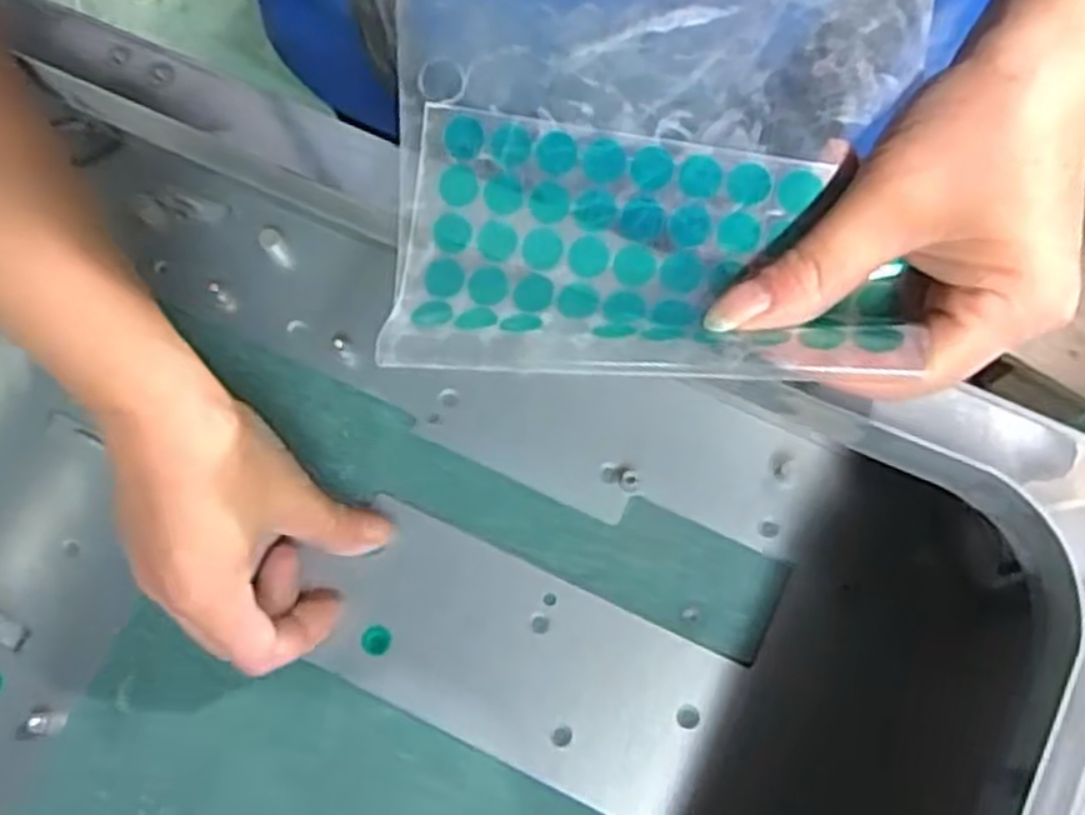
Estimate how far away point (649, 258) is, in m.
0.238
